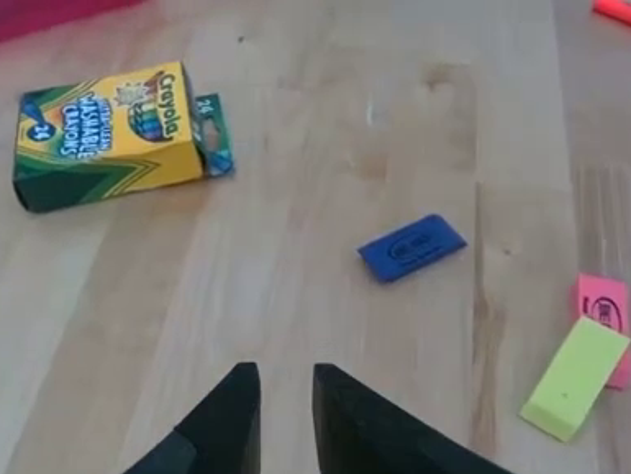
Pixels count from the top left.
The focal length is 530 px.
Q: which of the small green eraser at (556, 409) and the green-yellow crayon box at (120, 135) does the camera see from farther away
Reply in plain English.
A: Comparing the green-yellow crayon box at (120, 135) and the small green eraser at (556, 409), the more distant object is the green-yellow crayon box.
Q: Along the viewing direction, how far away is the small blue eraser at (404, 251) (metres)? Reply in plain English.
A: The range from the camera to the small blue eraser at (404, 251) is 0.251 metres.
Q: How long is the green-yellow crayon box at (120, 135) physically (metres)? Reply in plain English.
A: The estimate for the length of the green-yellow crayon box at (120, 135) is 0.119 metres.
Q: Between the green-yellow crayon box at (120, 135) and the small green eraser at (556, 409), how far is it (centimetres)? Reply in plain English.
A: In the real scene, the small green eraser at (556, 409) and the green-yellow crayon box at (120, 135) are separated by 24.0 centimetres, point to point.
